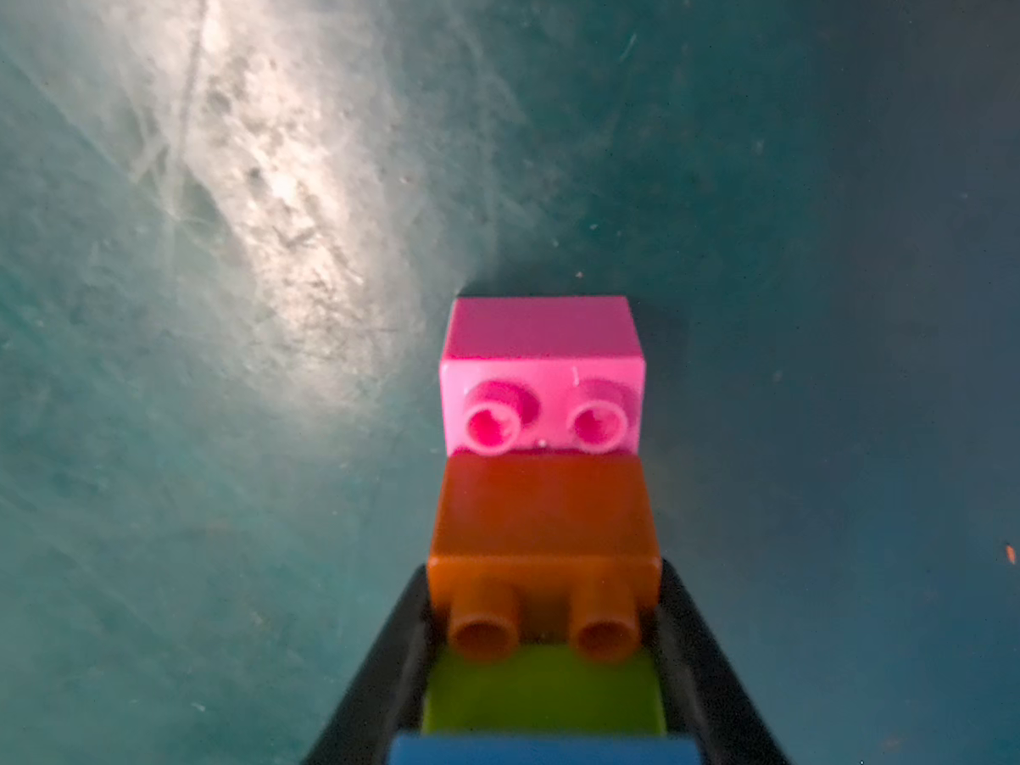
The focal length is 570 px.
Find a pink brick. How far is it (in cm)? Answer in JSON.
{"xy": [540, 360], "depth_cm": 8.5}
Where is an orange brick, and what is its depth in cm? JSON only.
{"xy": [545, 554], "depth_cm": 7.6}
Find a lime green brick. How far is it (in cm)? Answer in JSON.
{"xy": [506, 691], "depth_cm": 7.5}
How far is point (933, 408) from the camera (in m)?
0.115
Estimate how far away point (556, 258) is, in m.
0.100
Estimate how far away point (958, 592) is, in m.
0.139
